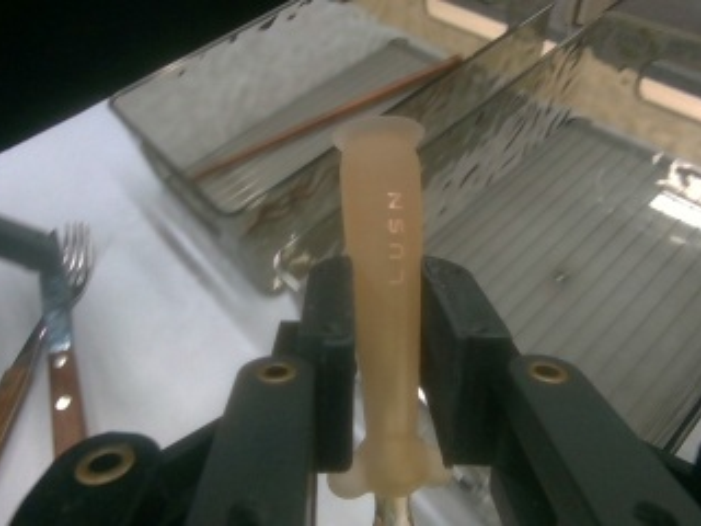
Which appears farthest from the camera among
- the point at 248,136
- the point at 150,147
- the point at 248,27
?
the point at 248,136

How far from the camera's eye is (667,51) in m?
0.278

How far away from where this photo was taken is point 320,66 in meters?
0.404

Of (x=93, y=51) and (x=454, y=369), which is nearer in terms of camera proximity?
(x=454, y=369)

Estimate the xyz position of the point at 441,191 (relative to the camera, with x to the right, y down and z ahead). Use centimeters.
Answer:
(5.3, -4.1, 27.8)

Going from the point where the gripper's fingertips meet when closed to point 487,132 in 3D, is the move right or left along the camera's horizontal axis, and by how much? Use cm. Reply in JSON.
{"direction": "right", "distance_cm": 7.2}

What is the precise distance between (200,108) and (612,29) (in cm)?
27.8

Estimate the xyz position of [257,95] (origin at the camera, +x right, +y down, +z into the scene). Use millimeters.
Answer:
(-74, -133, 377)

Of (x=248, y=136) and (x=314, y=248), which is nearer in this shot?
(x=314, y=248)

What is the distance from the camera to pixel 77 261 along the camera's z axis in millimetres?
321

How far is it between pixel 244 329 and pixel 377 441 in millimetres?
205

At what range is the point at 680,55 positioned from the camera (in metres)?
0.274

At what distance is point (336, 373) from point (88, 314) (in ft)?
0.913

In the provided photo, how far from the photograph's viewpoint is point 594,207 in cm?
29.7

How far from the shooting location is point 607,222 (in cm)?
28.9

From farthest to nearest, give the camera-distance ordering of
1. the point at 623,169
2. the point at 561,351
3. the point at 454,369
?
the point at 623,169
the point at 561,351
the point at 454,369

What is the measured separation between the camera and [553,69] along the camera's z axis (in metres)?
0.289

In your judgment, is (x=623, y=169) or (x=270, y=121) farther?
(x=270, y=121)

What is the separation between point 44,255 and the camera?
227 mm

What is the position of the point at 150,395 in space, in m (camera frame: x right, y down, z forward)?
(-0.110, 0.073, 0.260)

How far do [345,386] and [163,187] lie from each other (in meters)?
0.329

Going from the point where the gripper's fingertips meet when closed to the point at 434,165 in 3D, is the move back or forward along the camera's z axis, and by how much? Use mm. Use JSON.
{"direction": "forward", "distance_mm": 144}

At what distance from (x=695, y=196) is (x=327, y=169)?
229 millimetres

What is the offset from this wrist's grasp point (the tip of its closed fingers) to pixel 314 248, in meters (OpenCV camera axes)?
(-0.024, -0.013, 0.108)

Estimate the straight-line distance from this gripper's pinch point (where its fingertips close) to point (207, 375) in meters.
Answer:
0.182

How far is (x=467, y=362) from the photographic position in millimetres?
71

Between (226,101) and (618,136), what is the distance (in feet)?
0.930
